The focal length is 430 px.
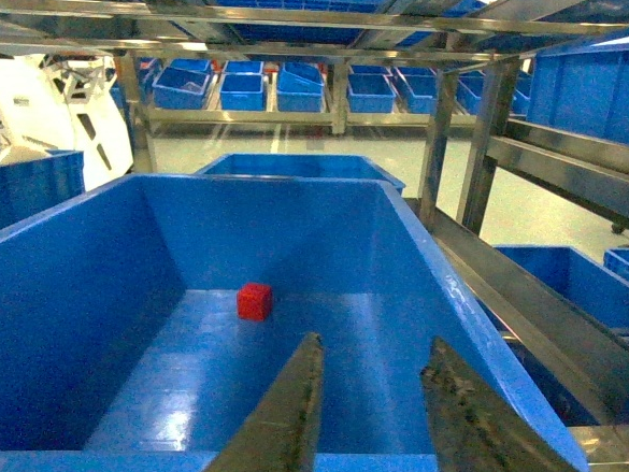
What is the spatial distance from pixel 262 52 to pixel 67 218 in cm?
47.3

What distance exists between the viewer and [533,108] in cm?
95.8

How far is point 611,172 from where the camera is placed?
601 millimetres

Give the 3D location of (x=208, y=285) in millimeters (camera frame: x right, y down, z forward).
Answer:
(-153, 72, 629)

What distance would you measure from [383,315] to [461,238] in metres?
0.42

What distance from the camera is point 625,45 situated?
0.69 meters

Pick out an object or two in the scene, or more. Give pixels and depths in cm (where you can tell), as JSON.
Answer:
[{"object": "large blue crate", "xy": [77, 275]}, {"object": "magnetic block", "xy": [253, 300], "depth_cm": 54.6}]

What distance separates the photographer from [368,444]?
368mm

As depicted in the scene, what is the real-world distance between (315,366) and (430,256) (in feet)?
0.79

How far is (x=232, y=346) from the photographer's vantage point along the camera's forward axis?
1.665 feet

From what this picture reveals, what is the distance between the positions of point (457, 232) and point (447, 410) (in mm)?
827

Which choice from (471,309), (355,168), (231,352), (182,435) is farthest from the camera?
(355,168)

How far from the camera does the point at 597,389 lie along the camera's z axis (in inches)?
17.49

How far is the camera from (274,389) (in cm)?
7.8

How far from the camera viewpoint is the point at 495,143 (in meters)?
0.90

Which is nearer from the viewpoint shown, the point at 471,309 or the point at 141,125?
the point at 471,309

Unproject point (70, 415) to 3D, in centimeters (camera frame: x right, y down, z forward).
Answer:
(-22.3, 16.5, 39.8)

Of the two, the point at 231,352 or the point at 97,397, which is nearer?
the point at 97,397
